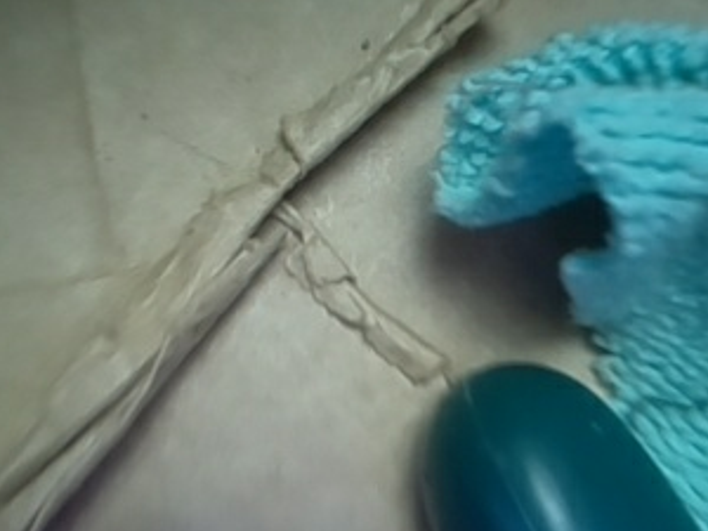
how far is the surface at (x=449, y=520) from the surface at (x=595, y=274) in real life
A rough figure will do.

I get 1 inch.

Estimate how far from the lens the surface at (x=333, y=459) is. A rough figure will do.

I'd estimate 4 inches.

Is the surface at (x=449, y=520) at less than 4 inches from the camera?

yes

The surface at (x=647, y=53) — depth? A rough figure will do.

The camera is 3 inches from the surface at (x=647, y=53).

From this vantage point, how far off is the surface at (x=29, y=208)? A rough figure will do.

Depth: 4 inches.

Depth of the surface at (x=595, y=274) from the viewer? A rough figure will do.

Depth: 3 inches.

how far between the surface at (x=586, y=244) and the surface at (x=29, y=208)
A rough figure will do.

~3 inches

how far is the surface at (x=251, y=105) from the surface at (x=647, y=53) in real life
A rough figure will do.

Around 2 inches.

